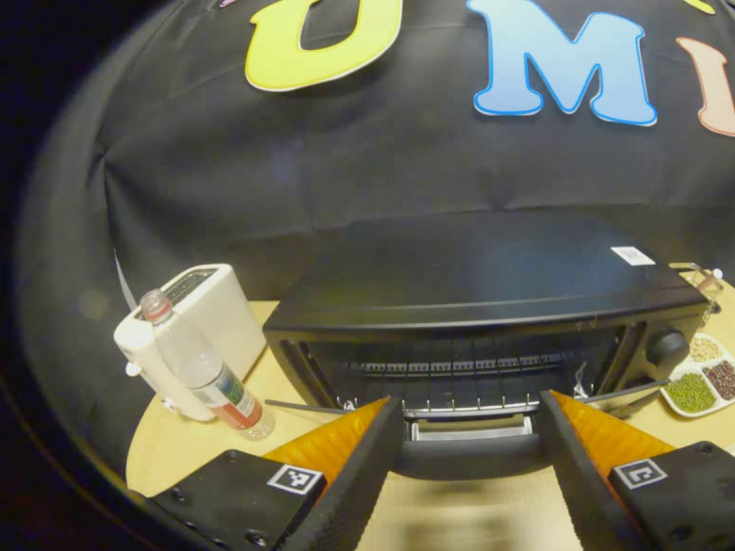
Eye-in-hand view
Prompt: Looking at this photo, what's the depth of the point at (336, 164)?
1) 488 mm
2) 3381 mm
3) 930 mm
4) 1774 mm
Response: 1) 488 mm

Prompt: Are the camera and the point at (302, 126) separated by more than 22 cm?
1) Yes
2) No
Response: 1) Yes

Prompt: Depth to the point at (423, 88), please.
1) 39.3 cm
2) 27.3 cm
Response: 1) 39.3 cm

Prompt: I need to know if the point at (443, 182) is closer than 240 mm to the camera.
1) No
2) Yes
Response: 1) No

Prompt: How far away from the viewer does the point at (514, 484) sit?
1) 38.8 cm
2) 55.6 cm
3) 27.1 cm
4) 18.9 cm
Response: 4) 18.9 cm

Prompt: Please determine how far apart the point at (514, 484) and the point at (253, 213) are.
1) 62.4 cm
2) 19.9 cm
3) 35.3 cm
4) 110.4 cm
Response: 1) 62.4 cm

